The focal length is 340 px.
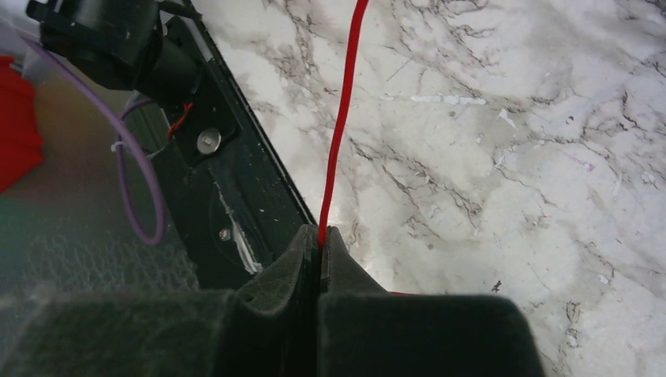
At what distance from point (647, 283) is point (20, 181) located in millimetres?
688

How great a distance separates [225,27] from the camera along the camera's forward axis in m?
0.396

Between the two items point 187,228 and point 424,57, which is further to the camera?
point 187,228

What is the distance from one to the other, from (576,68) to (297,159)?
0.779 ft

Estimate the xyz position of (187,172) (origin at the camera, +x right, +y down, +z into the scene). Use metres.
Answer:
(-0.158, -0.019, 0.363)

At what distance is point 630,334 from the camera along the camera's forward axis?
21.2cm

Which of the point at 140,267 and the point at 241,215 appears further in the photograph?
the point at 140,267

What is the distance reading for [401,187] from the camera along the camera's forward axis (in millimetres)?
282

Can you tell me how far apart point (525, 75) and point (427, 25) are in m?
0.097

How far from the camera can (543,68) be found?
0.863 ft

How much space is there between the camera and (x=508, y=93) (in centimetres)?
26.8

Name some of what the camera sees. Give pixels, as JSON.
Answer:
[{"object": "cable", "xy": [342, 126]}]

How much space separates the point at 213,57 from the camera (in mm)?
388

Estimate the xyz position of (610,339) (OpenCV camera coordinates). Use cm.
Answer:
(17.6, 9.5, 21.4)

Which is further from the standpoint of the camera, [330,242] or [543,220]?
[543,220]

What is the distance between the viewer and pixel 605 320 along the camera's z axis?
0.712ft

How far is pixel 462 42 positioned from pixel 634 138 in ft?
0.475

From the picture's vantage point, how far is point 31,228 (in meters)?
0.438
